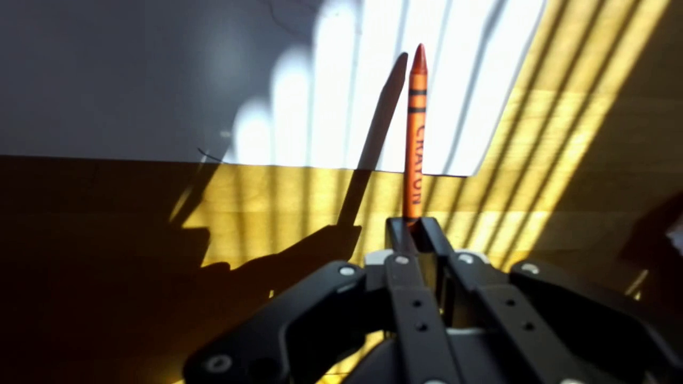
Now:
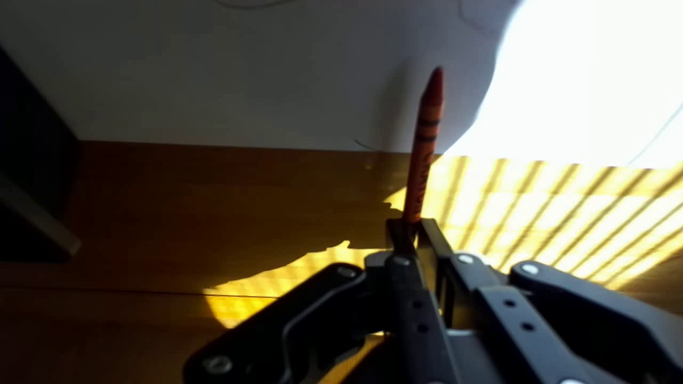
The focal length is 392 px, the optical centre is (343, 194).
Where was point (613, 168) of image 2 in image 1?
[441, 178]
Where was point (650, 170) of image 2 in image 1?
[469, 180]
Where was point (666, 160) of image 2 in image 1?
[477, 168]
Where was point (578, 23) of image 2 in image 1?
[372, 32]
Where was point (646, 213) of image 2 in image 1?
[482, 229]
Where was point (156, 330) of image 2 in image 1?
out of view
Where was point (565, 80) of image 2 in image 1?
[377, 85]
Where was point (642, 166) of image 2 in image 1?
[462, 175]
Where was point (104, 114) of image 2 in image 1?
out of view
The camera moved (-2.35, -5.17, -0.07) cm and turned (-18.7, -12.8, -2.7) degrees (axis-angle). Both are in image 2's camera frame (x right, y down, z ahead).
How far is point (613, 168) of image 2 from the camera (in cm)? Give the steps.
Match in image 1: (441, 178)
Lens distortion: small
With the camera's turn undone = (441, 178) rotated by (18.7, 12.8, 2.7) degrees = (558, 43)
Parallax in y = 43 − 168 = -125 px
Pixels from centre = 43 − 194 = -151 px
Depth = (focal length × move down − pixels from centre × move ahead) ÷ parallax = (392 × (-5.17) − (-151) × (-0.07)) ÷ (-125) = (-2026.64 − 10.57) ÷ (-125) = -2037.21 ÷ (-125) = 16.3 cm
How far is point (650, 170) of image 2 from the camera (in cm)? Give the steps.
Match in image 1: (469, 180)
Lens distortion: small
With the camera's turn undone = (469, 180) rotated by (18.7, 12.8, 2.7) degrees = (593, 45)
Parallax in y = 45 − 170 = -125 px
Pixels from centre = 45 − 194 = -149 px
Depth = (focal length × move down − pixels from centre × move ahead) ÷ parallax = (392 × (-5.17) − (-149) × (-0.07)) ÷ (-125) = (-2026.64 − 10.43) ÷ (-125) = -2037.07 ÷ (-125) = 16.3 cm
